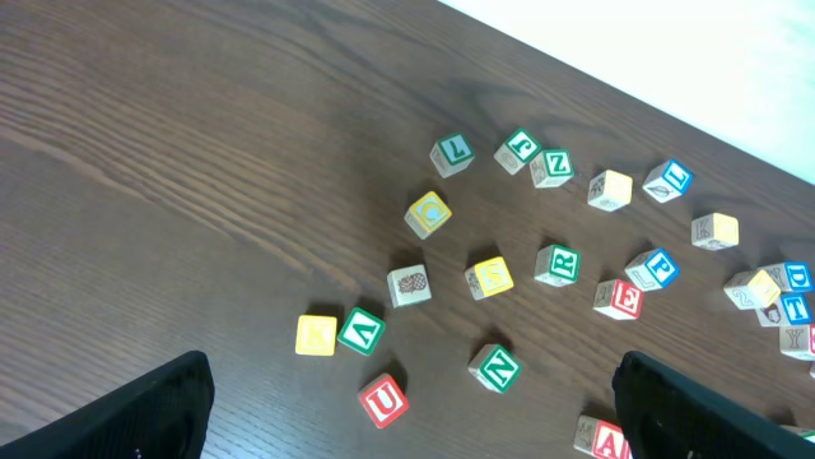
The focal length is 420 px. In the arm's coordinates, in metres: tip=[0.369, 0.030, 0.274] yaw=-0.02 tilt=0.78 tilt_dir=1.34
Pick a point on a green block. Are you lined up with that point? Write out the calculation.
Green block: at (363, 329)
Going straight down, the gripper lands at: (343, 363)
Error right in the image ≈ 0.013 m
Error up in the image ≈ 0.027 m
Image right, in the arm's axes = (cos(yaw), sin(yaw)) = (cos(-0.02), sin(-0.02)) = (1.000, -0.020)
Image up, in the arm's axes = (-sin(yaw), cos(yaw)) = (0.020, 1.000)
Move = error right × image right + error up × image up = 0.013 × (1.000, -0.020) + 0.027 × (0.020, 1.000) = (0.014, 0.027) m
Target = tip + move = (0.369, 0.030) + (0.014, 0.027) = (0.383, 0.057) m
Distance to move = √(0.014² + 0.027²) = 0.030 m
Lined up (within 0.02 m)? 0.030 ≥ 0.02, so no
